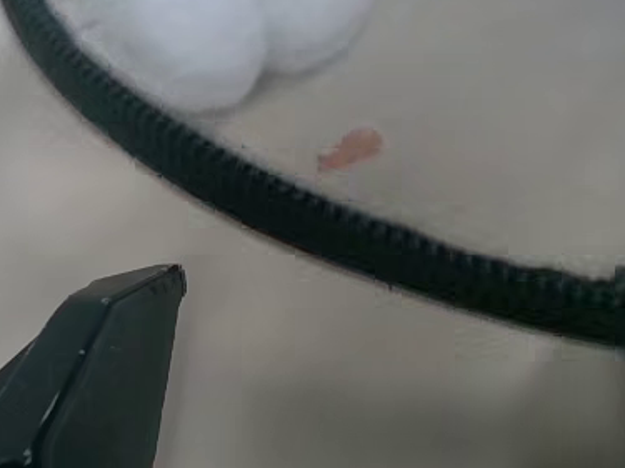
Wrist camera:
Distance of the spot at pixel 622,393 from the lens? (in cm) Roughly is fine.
Close to 10 centimetres.
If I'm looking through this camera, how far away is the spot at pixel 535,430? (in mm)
The depth is 94 millimetres.
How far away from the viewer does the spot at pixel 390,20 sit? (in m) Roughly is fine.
I'd say 0.14 metres.
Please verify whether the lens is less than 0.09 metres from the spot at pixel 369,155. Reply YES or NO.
NO
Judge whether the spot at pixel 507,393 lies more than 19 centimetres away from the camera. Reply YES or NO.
NO
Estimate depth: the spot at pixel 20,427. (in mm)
Looks like 62 millimetres.
